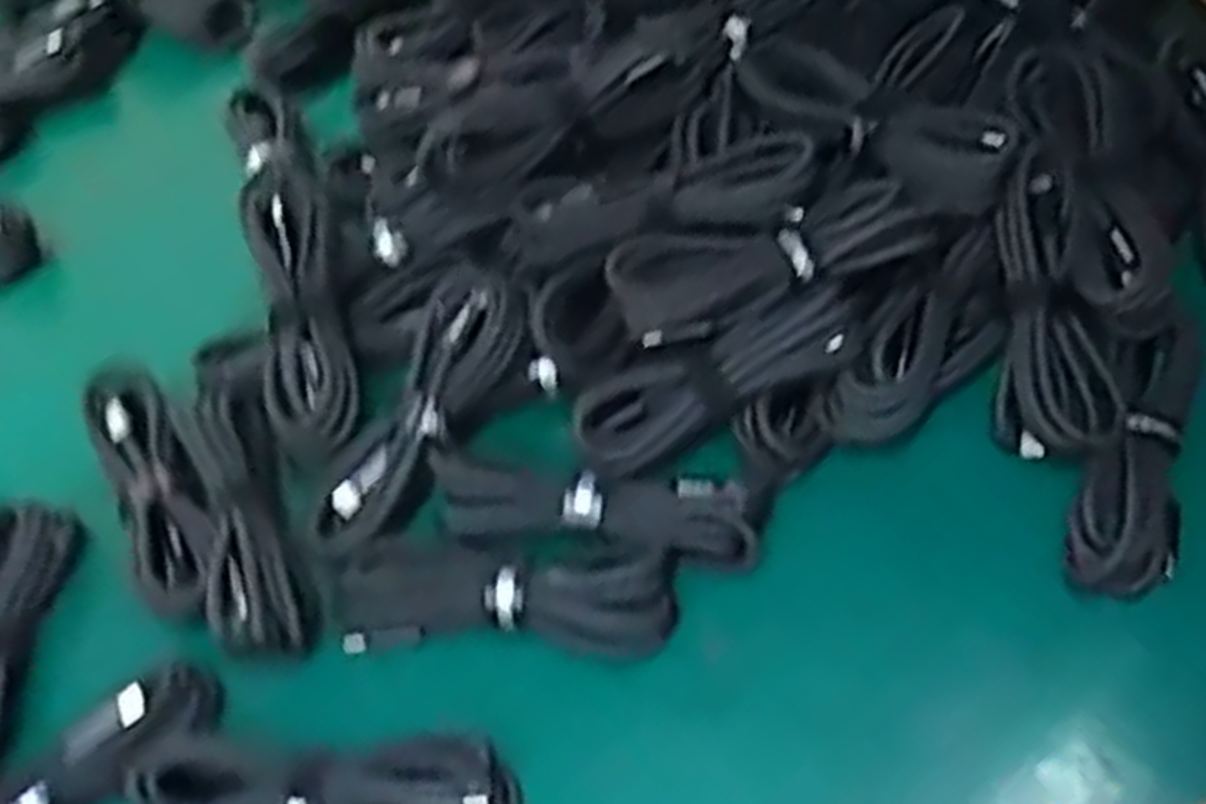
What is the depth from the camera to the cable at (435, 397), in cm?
40.8
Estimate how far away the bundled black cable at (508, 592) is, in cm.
38.0
